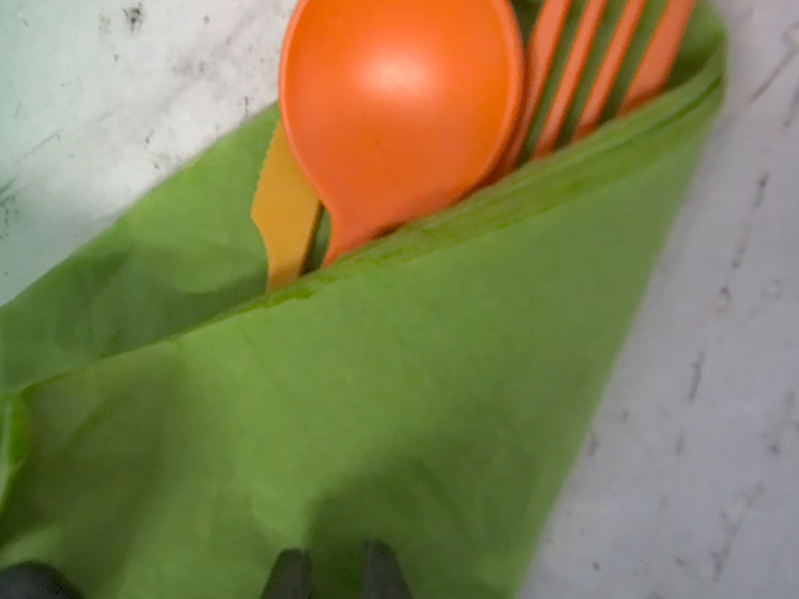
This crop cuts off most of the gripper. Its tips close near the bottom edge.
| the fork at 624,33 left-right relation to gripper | right |
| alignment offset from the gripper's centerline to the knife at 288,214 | 7mm left, 51mm up |
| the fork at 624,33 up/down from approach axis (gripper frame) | 83mm up |
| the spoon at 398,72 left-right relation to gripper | right |
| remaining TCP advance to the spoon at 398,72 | 31mm |
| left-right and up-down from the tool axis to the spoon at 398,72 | 13mm right, 77mm up |
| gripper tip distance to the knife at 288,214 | 64mm |
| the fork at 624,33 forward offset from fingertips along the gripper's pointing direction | 21mm |
